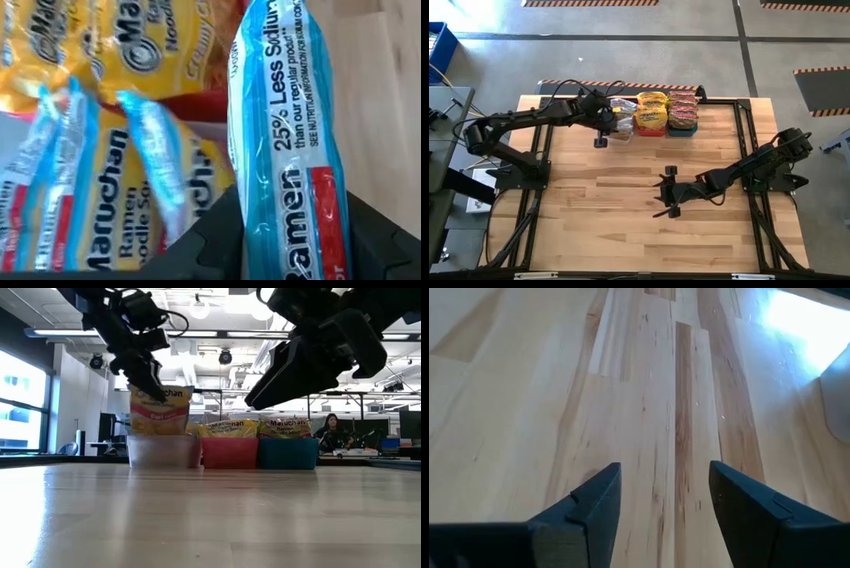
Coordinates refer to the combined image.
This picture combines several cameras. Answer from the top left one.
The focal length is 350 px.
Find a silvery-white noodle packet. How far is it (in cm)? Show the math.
Pixel: (292, 130)
Endpoints: (231, 154), (336, 146)
Size in the image = √((336 - 231)² + (154 - 146)²) = 105 px
Real size ≈ 2.5 cm
Depth = focal length · real size / size in the image = 350 · 2.5 / 105 = 8.3 cm
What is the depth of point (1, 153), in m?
1.434
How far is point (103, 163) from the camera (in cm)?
17.6
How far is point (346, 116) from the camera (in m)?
0.254
